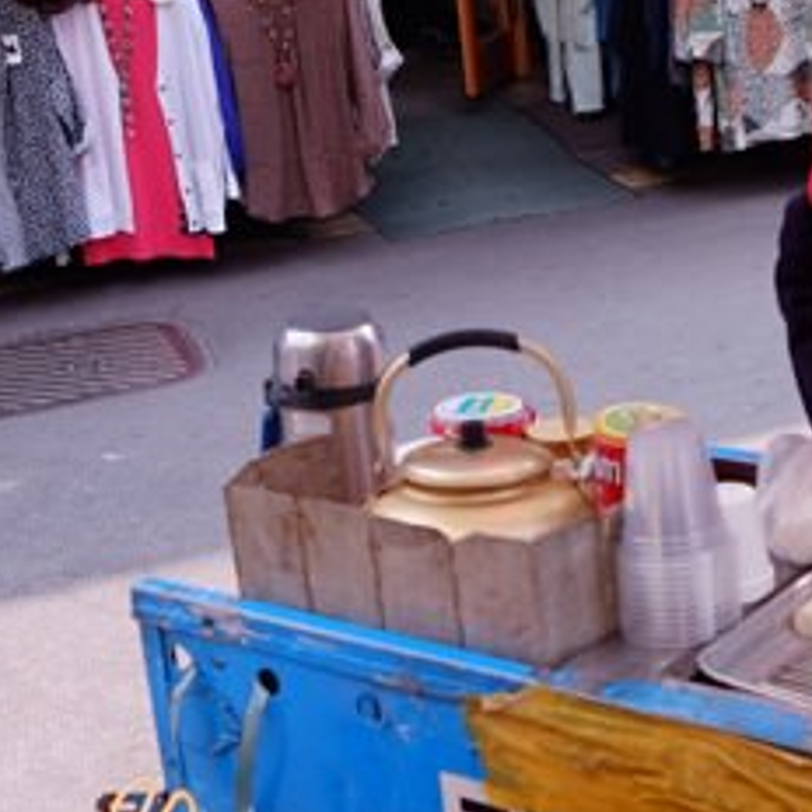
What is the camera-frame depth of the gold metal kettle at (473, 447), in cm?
221.1
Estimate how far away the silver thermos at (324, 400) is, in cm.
244.9
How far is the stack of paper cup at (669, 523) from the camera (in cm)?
211.9
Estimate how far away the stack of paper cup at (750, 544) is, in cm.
226.2
